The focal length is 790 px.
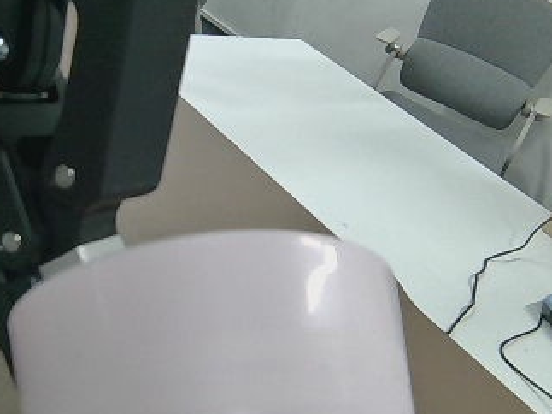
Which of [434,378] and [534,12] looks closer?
[434,378]

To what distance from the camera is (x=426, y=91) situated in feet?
9.002

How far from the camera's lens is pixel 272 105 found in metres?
1.451

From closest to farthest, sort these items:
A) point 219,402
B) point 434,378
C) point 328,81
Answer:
point 219,402
point 434,378
point 328,81

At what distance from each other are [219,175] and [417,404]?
35.9 centimetres

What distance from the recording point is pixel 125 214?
0.787 m

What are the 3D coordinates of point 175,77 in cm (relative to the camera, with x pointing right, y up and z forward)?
(-2.3, 2.9, 17.6)

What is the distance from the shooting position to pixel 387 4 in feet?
10.317

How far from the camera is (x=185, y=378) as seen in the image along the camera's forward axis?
0.419 ft

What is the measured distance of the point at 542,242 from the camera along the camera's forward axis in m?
1.337

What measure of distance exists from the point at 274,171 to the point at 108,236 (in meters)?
1.045

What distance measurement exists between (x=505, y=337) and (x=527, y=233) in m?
0.346

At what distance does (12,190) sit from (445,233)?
1126 mm

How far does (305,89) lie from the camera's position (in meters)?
1.579

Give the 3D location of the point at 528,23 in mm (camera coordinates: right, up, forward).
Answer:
(809, 592, 2635)

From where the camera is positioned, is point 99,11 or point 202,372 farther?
point 99,11

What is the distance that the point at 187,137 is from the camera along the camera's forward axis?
980mm

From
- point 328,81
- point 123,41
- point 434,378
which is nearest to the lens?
point 123,41

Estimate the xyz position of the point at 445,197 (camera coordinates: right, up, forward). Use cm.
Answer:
(28.2, 1.6, 136.5)

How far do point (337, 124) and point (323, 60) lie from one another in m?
0.344

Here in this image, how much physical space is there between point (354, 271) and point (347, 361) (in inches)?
0.68

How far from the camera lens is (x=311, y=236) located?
142mm
